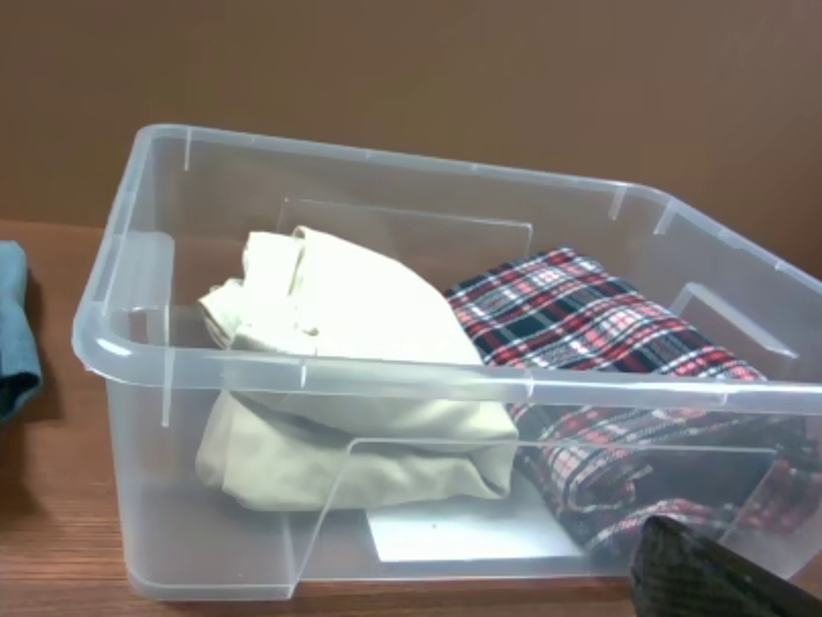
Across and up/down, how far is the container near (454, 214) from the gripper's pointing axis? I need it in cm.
9.5 cm to the right, 7.0 cm down
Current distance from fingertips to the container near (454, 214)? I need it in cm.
39.8 cm
